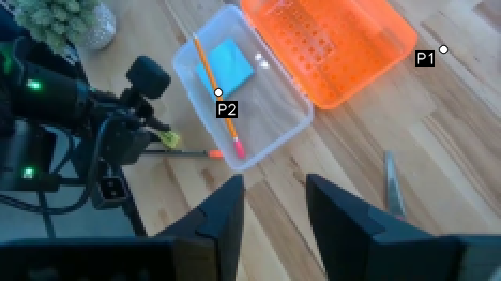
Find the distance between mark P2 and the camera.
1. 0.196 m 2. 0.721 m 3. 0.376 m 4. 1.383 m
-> 3. 0.376 m
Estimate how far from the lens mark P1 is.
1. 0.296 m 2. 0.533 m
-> 1. 0.296 m
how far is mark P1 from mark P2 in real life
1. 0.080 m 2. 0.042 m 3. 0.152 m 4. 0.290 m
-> 4. 0.290 m
